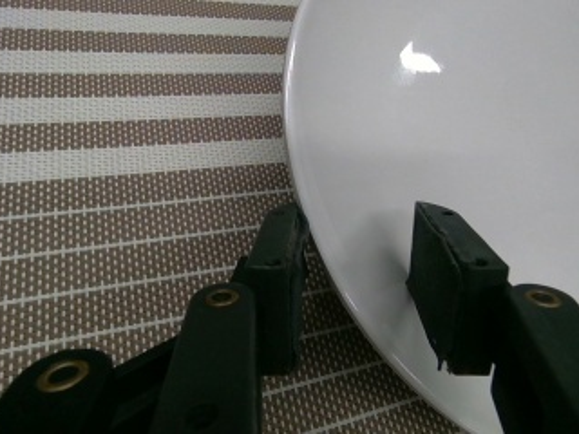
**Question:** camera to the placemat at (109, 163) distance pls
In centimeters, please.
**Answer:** 13.5

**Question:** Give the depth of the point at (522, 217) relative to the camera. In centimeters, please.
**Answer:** 12.7

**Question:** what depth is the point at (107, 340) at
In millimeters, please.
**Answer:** 111

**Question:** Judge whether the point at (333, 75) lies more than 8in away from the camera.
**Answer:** No.

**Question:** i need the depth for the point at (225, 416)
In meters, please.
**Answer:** 0.048

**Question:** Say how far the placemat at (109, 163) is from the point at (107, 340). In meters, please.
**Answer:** 0.058

